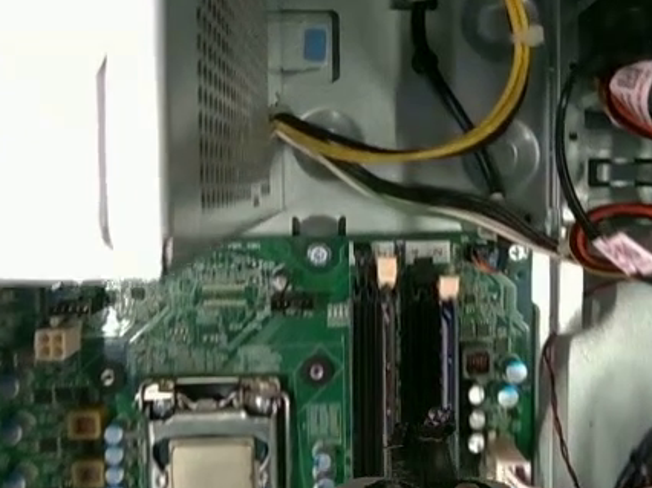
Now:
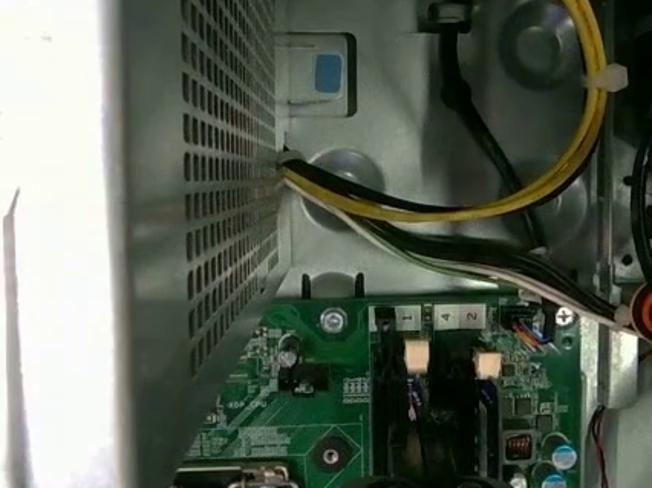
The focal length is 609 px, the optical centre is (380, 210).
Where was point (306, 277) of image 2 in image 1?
[296, 219]
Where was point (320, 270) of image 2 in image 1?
[308, 212]
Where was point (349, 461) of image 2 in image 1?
[332, 376]
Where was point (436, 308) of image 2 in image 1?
[407, 244]
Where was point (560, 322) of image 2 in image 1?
[514, 257]
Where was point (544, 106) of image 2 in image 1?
[501, 73]
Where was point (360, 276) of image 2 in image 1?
[342, 218]
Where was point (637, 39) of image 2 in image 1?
[581, 13]
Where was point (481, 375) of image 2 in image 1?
[443, 296]
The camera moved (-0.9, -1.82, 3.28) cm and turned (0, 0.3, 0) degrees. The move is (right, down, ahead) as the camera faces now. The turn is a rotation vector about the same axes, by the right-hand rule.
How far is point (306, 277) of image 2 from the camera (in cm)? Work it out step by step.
In image 1: (296, 219)
Lens distortion: small
With the camera's turn undone = (296, 219) rotated by (0, -0.3, 0) degrees = (293, 219)
Parallax in y = 219 − 277 = -58 px
Pixels from centre = 219 − 210 = 9 px
Depth = (focal length × move down − pixels from centre × move ahead) / parallax = (609 × (-1.82) − 9 × 3.28) / (-58) = (-1108.38 − 29.52) / (-58) = -1137.9 / (-58) = 19.6 cm
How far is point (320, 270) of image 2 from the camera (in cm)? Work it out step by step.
In image 1: (308, 212)
Lens distortion: small
With the camera's turn undone = (308, 212) rotated by (0, -0.3, 0) degrees = (305, 212)
Parallax in y = 212 − 270 = -58 px
Pixels from centre = 212 − 210 = 2 px
Depth = (focal length × move down − pixels from centre × move ahead) / parallax = (609 × (-1.82) − 2 × 3.28) / (-58) = (-1108.38 − 6.56) / (-58) = -1114.94 / (-58) = 19.2 cm
